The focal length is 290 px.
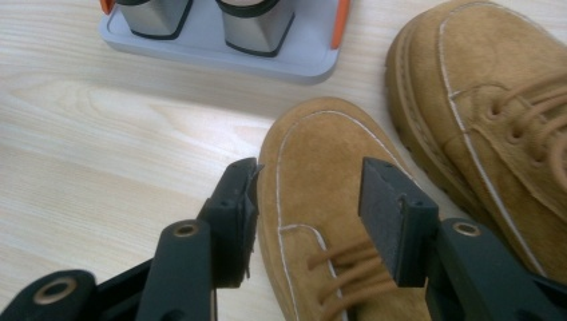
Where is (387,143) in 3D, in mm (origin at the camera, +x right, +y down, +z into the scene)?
(61, -10, 171)

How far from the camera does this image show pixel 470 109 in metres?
0.157

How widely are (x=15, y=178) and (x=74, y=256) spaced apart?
0.100m

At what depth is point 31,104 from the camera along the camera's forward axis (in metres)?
0.287

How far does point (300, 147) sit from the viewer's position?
0.170 metres

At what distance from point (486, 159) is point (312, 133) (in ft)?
0.300

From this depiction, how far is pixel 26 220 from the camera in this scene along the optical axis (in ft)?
0.822

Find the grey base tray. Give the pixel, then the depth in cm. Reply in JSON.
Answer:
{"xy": [221, 56], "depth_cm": 26.3}

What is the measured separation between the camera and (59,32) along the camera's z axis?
1.022 feet

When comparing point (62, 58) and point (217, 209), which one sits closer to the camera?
point (217, 209)

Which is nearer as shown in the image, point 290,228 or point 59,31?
point 290,228

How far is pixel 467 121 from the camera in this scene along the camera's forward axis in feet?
0.519

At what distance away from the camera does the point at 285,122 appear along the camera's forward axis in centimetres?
18.4

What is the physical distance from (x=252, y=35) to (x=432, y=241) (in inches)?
8.50

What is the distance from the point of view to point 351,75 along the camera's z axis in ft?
0.830

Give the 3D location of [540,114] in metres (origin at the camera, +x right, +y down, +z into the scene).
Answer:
(0.116, -0.021, 0.130)

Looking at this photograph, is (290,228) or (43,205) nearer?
(290,228)

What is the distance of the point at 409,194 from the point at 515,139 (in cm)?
9.8
